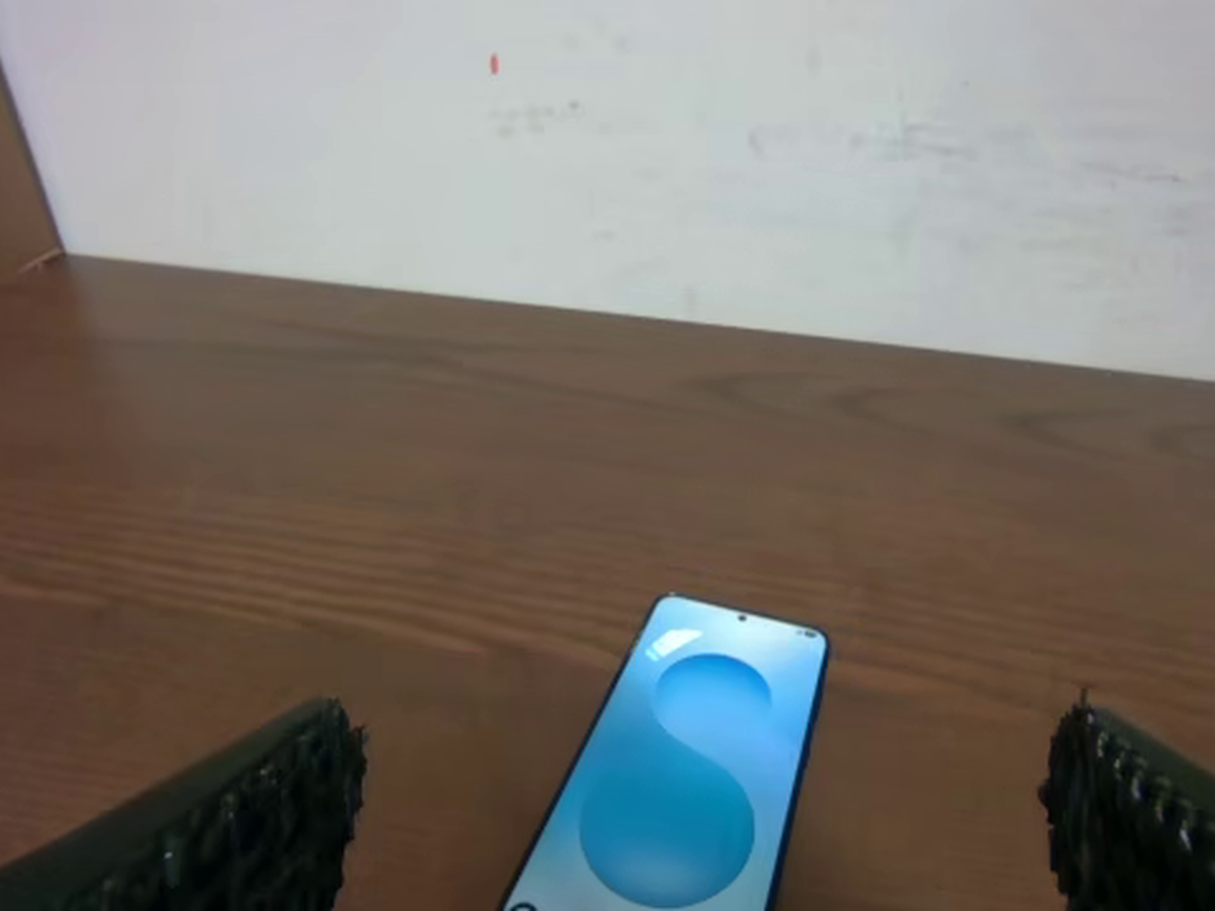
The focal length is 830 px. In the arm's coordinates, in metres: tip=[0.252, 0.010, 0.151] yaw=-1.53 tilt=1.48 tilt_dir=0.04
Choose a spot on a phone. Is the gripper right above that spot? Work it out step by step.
Phone: pixel (664, 831)
Spot straight below the gripper: below the image
Offset right in the image ≈ 0.000 m
Offset up in the image ≈ 0.095 m
Image right, in the arm's axes = (cos(yaw), sin(yaw)) = (cos(-1.53), sin(-1.53)) = (0.041, -0.999)
Image up, in the arm's axes = (-sin(yaw), cos(yaw)) = (0.999, 0.041)
Move = offset right × image right + offset up × image up = 0.000 × (0.041, -0.999) + 0.095 × (0.999, 0.041) = (0.095, 0.004) m
Target = tip + move = (0.252, 0.010) + (0.095, 0.004) = (0.347, 0.014) m
Distance to move = √(0.095² + 0.004²) = 0.095 m
Lined up (within 0.02 m)? 0.095 ≥ 0.02, so no
